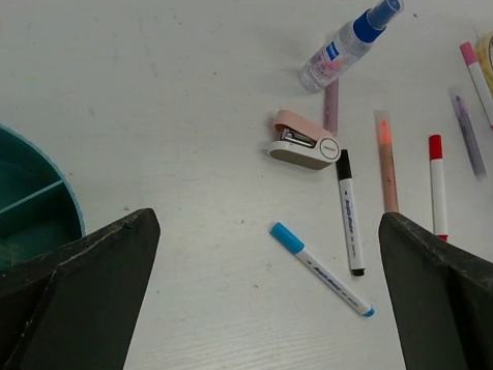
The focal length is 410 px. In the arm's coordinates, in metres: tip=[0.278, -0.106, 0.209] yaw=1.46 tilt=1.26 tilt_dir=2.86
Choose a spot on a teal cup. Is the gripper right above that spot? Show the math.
Teal cup: at (20, 203)
Spot straight below the gripper: (164, 269)
Error right in the image ~ -0.092 m
Error up in the image ~ 0.022 m
Image right, in the arm's axes = (cos(yaw), sin(yaw)) = (cos(1.46), sin(1.46)) = (0.111, 0.994)
Image up, in the arm's axes = (-sin(yaw), cos(yaw)) = (-0.994, 0.111)
Move = error right * image right + error up * image up = -0.092 * (0.111, 0.994) + 0.022 * (-0.994, 0.111) = (-0.032, -0.089) m
Goal = tip + move = (0.278, -0.106) + (-0.032, -0.089) = (0.246, -0.195) m
Distance to move = sqrt((-0.032)**2 + (-0.089)**2) = 0.095 m
Lined up (within 0.02 m)? 0.095 >= 0.02, so no
